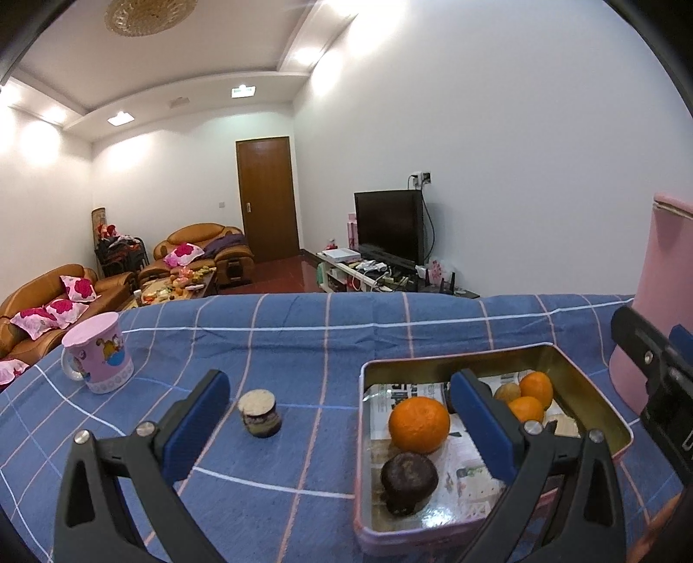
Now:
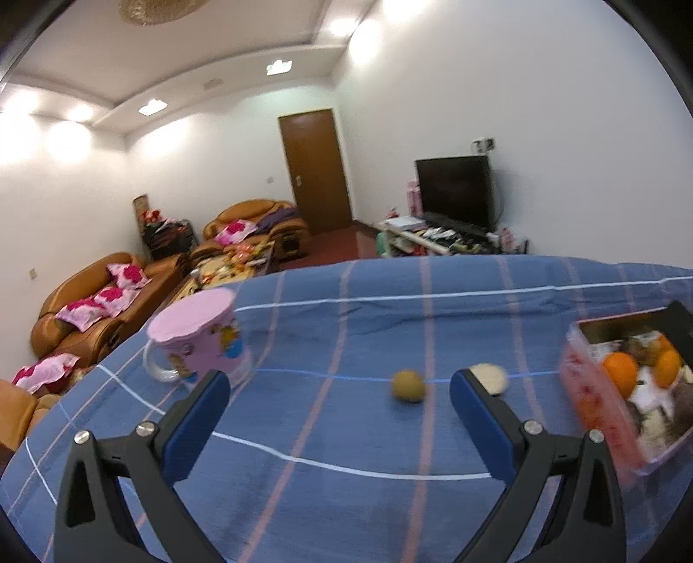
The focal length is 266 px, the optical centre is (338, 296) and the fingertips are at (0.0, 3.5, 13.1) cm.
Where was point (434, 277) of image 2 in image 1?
[263, 313]
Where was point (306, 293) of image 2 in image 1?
[174, 321]
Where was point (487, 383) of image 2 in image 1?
[254, 406]
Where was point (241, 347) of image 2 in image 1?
[121, 359]
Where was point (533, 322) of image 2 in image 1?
[348, 358]
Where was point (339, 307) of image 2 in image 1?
[192, 334]
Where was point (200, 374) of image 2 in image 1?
[92, 375]
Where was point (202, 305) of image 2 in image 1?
[99, 323]
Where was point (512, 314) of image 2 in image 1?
[326, 349]
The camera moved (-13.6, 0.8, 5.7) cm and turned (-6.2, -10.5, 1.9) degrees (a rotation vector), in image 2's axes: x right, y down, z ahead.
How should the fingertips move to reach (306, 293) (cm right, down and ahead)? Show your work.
Match in image 1: (174, 321)
Lens distortion: too large to triangulate
Estimated depth ≈ 31.7 cm
Right of the camera = (x - centre x) · depth / focal length = (306 - 338) · 31.7 / 266 = -3.8 cm
Down from the camera = (y - centre y) · depth / focal length = (293 - 296) · 31.7 / 266 = -0.4 cm
Offset = (right, down, depth) - fingertips = (-3.8, -0.4, 31.7) - (0.0, 3.5, 13.1) = (-3.8, -3.9, 18.6) cm
Between the fingers? no
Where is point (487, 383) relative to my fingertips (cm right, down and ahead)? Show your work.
Match in image 1: (254, 406)
Lens distortion: too large to triangulate
Estimated depth ≈ 16.2 cm
Right of the camera ≈ 10.7 cm
Down from the camera ≈ 6.3 cm
Offset = (right, down, depth) - fingertips = (10.7, 6.3, 16.2) - (0.0, 3.5, 13.1) = (10.7, 2.8, 3.1) cm
Between the fingers? no
